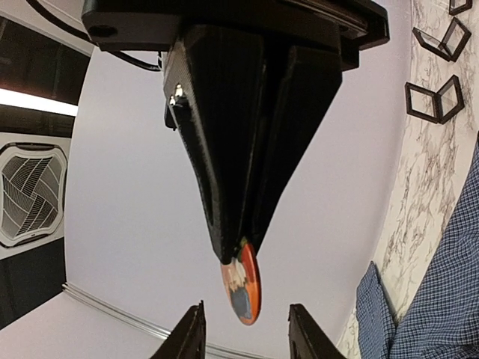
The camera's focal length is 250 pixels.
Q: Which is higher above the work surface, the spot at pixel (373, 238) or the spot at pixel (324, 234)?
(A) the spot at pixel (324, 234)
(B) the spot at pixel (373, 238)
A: A
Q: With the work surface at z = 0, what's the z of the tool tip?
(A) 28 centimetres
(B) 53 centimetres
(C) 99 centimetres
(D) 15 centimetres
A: A
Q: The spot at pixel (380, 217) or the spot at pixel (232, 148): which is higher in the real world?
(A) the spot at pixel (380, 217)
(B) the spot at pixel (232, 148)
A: B
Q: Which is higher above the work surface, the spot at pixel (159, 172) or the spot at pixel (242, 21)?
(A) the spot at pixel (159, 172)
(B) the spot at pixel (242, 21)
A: A
